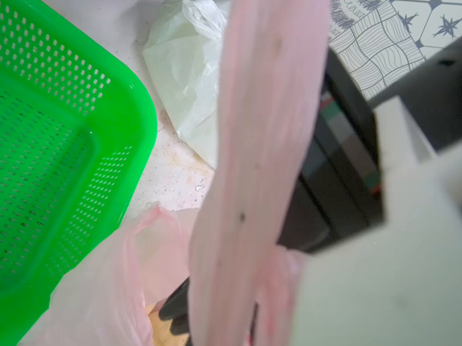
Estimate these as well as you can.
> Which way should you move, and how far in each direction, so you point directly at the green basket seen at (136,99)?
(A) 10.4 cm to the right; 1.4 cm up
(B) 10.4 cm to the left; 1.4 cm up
B
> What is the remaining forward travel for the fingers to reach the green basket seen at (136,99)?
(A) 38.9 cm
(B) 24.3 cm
B
